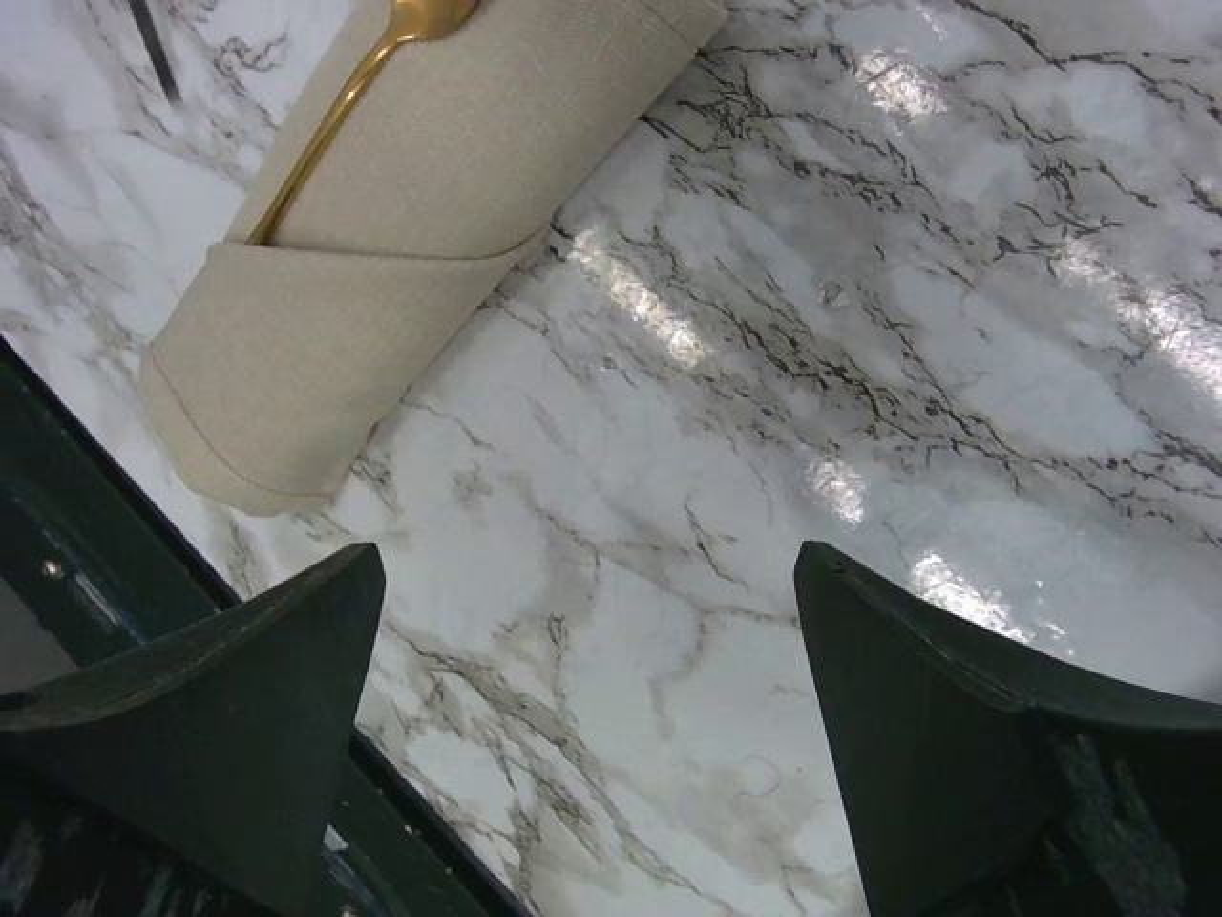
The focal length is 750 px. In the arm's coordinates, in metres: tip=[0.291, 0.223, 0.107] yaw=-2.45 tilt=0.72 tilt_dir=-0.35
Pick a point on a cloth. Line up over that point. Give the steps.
Cloth: at (294, 342)
Spot straight below the gripper: (715, 453)
Error right in the image: about -0.136 m
Error up in the image: about 0.032 m
Image right, in the arm's axes = (cos(yaw), sin(yaw)) = (cos(-2.45), sin(-2.45)) = (-0.770, -0.638)
Image up, in the arm's axes = (-sin(yaw), cos(yaw)) = (0.638, -0.770)
Move = error right * image right + error up * image up = -0.136 * (-0.770, -0.638) + 0.032 * (0.638, -0.770) = (0.125, 0.062) m
New position = tip + move = (0.291, 0.223) + (0.125, 0.062) = (0.416, 0.285) m
Distance to move = sqrt(0.125^2 + 0.062^2) = 0.140 m
Lined up to begin with (within 0.02 m)? 0.140 >= 0.02, so no
